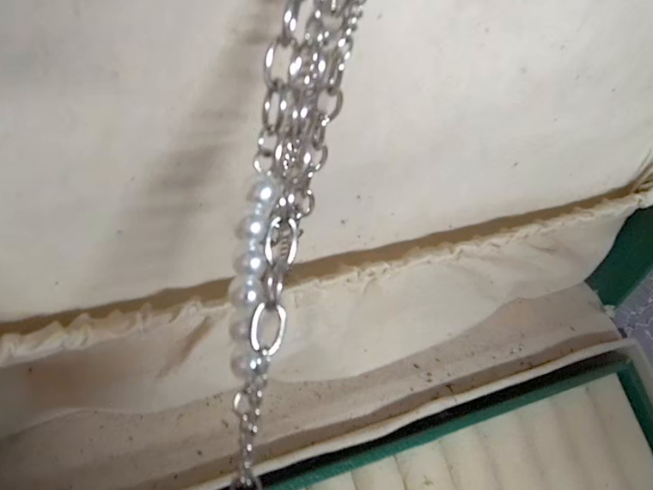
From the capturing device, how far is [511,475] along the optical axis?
197mm

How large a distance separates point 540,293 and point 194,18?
0.546ft

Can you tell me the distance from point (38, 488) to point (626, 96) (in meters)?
0.181

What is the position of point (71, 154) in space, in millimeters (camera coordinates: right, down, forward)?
(-45, -15, 95)

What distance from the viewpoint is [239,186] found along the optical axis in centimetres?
12.1

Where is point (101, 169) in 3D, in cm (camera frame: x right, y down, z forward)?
(-4.1, -1.3, 10.0)

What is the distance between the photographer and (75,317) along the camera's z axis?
0.411ft

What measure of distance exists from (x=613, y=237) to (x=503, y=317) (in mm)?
48

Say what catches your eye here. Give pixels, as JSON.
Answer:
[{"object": "jewelry chain", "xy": [304, 121]}]

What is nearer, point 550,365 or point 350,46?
point 350,46

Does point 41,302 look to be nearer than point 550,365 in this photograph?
Yes

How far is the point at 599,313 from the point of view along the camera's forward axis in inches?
9.27

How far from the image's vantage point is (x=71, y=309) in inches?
4.86

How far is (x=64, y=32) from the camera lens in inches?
3.12

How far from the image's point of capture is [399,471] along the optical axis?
18.1cm

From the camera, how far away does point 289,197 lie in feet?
0.392

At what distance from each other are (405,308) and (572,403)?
0.085 meters

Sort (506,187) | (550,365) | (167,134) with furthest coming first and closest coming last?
(550,365)
(506,187)
(167,134)
